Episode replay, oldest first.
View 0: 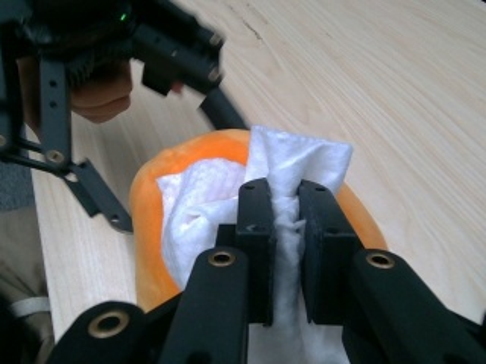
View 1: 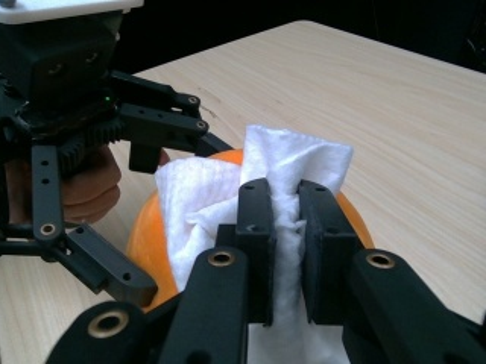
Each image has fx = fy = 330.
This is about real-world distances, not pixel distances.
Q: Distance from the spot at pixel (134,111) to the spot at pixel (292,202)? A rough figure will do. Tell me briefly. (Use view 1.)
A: Roughly 5 inches in a straight line.
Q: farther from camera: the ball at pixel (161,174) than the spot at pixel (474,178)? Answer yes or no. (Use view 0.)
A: No
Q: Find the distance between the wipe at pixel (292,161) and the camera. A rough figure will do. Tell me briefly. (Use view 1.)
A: The camera is 4 inches from the wipe at pixel (292,161).
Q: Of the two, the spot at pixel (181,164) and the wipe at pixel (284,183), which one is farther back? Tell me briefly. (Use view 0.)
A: I think the spot at pixel (181,164).
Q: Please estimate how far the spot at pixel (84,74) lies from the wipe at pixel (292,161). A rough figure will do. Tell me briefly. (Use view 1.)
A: approx 5 inches
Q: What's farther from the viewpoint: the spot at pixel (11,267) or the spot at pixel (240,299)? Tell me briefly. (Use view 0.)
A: the spot at pixel (11,267)
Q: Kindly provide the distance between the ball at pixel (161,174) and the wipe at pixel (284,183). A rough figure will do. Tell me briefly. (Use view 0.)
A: Around 2 inches, point to point.
